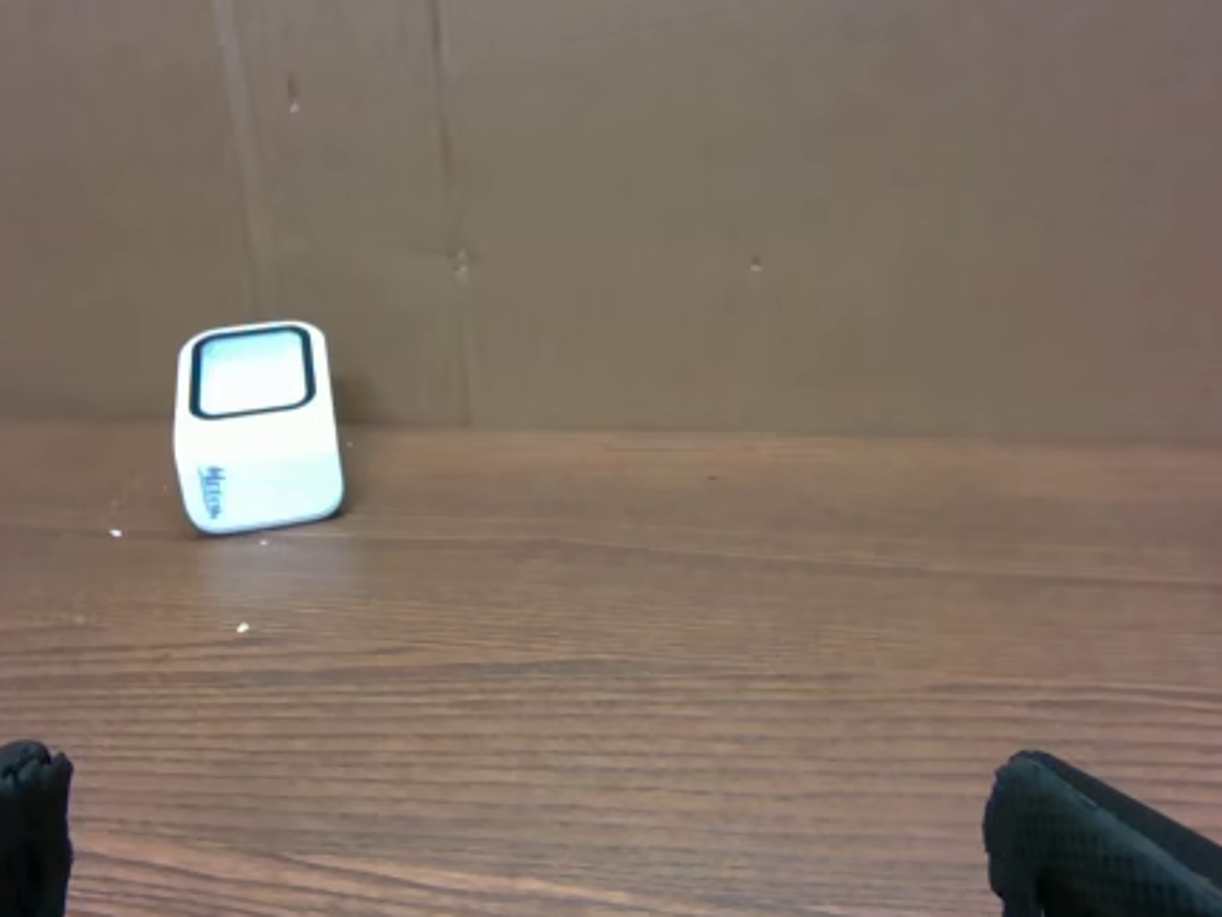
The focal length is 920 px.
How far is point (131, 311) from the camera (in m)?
0.67
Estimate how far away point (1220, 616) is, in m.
0.41
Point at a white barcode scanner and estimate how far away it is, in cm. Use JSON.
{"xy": [261, 478], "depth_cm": 51.4}
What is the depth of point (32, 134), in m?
0.62
